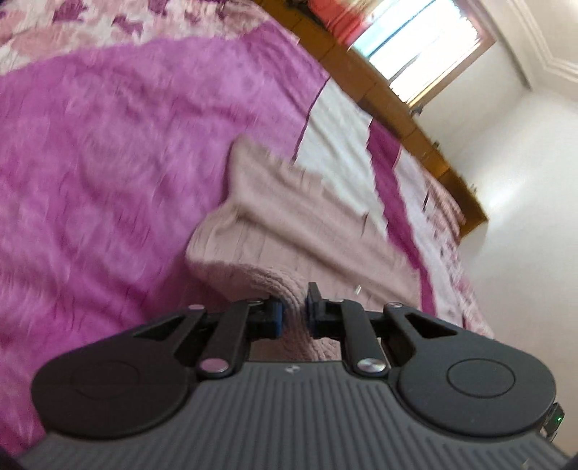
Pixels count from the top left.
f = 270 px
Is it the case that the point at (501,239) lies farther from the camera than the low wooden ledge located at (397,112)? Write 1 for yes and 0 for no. 0
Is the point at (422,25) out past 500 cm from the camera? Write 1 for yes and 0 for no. 0
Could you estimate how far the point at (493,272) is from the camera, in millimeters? around 1765 mm
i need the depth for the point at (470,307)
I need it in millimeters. around 762 mm
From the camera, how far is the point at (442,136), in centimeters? around 280 cm
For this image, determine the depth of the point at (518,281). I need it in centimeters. around 150 cm
